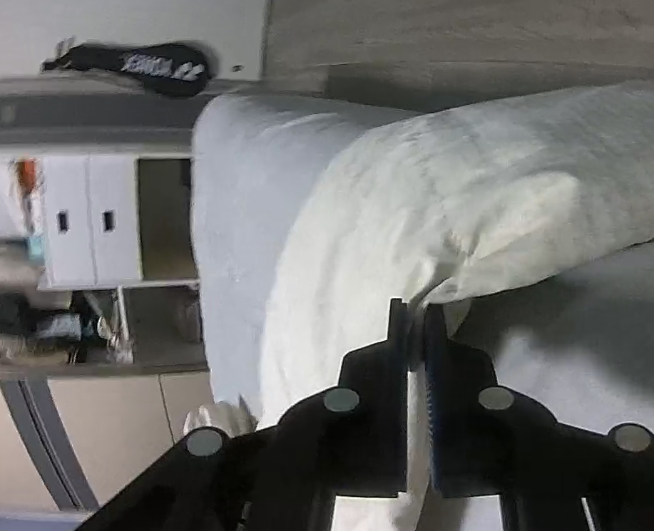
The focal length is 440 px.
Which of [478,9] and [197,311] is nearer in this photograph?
[478,9]

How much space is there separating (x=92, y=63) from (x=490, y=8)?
1.654 metres

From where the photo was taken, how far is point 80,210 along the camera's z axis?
4.626 ft

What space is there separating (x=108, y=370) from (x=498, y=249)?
6.014ft

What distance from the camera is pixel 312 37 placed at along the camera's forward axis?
4.098 ft

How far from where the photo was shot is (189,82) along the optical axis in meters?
1.714

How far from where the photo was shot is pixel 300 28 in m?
1.343

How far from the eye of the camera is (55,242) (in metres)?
1.414

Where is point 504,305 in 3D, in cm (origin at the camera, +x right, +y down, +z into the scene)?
(5.9, 1.4, 14.0)

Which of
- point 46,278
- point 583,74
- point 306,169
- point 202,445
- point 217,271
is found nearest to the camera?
point 202,445

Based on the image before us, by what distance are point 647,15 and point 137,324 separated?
6.579 feet

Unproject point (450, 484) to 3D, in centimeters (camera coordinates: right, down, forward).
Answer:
(2.0, 4.0, 7.1)

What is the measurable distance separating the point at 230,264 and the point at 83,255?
1.102m

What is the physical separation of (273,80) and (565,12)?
1380mm

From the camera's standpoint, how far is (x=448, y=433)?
76mm

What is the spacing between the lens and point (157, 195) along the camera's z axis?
6.314ft

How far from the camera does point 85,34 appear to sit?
149.4 centimetres

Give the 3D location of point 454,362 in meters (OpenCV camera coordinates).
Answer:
(0.027, 0.022, 0.093)

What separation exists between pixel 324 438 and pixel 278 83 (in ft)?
5.501

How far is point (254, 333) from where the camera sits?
567 mm

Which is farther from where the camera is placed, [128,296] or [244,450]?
[128,296]

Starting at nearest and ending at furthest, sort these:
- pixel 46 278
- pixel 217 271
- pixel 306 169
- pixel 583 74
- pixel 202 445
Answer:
pixel 202 445 → pixel 306 169 → pixel 583 74 → pixel 217 271 → pixel 46 278
